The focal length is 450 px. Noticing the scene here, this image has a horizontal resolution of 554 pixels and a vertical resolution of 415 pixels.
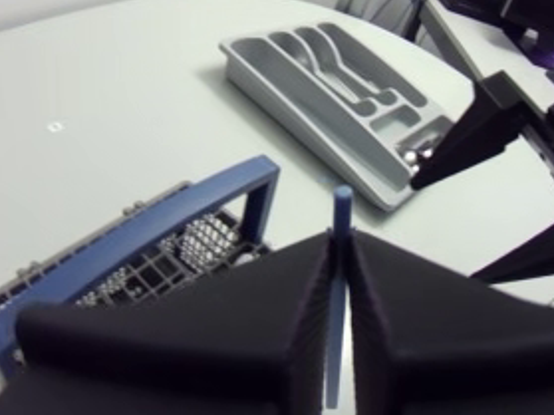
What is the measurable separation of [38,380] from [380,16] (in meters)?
1.658

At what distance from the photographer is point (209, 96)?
0.656 meters

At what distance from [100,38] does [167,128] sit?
0.789ft

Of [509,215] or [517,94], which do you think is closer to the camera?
[517,94]

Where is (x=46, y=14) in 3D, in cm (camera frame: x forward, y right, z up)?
(68.3, -42.8, 32.0)

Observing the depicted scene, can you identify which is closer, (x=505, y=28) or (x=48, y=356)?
(x=48, y=356)

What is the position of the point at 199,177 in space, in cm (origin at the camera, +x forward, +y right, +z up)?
(54.9, -9.5, 3.5)

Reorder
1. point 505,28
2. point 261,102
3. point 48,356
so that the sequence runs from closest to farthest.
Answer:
point 48,356 < point 261,102 < point 505,28

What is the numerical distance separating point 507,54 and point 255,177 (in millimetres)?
1239

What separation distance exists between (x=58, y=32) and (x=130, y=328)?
76.4cm

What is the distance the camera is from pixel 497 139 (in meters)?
0.262

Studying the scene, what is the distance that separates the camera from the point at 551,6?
106.4cm

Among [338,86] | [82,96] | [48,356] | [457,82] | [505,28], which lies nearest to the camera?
[48,356]

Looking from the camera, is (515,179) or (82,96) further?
(515,179)

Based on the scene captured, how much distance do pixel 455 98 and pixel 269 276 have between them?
91.9 centimetres

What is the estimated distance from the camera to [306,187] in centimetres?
58.8

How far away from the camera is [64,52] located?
62.7 centimetres

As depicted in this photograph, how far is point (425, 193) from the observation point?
642 mm

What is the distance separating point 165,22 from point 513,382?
2.734 feet

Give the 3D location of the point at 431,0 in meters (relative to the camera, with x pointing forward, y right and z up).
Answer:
(1.293, 0.500, 0.668)

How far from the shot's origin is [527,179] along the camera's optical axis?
2.444ft

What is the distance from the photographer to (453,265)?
1.836ft

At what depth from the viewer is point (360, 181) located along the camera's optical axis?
1.881ft
